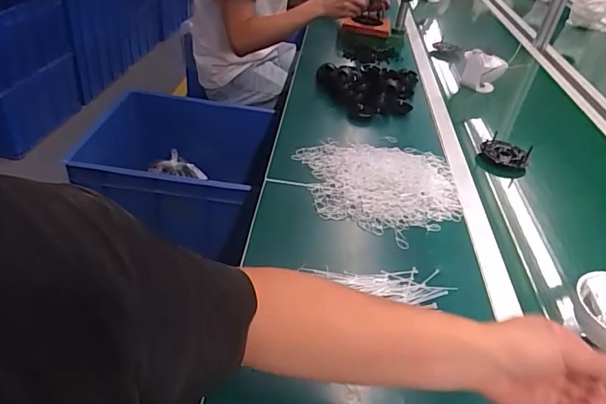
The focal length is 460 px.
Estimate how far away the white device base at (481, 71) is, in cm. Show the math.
Opposite edges: (463, 54), (504, 73)
Actual size: about 12.6 cm
Size in the image = sqrt((504 - 463)^2 + (73 - 54)^2) = 45 px
Distance = focal length * actual size / size in the image = 460 * 12.6 / 45 = 128.8 cm
